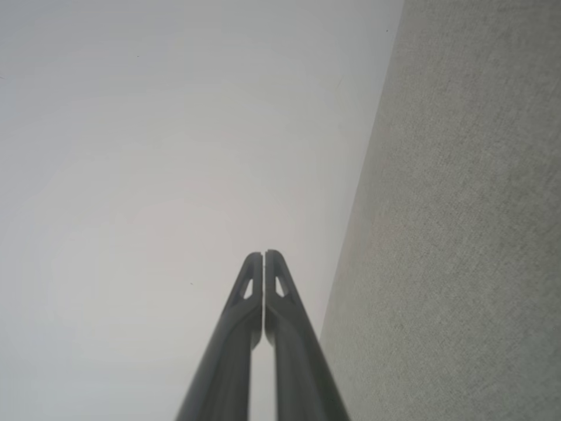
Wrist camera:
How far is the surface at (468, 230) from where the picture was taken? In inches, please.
7.7 inches, roughly.
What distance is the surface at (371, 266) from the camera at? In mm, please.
Estimated at 353 millimeters.
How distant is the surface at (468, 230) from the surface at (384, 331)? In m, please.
Roughly 0.165 meters.
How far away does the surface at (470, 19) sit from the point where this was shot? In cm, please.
Maybe 19.6 centimeters.
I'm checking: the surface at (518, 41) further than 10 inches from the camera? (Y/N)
N
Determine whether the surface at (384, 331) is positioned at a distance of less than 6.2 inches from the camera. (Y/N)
N
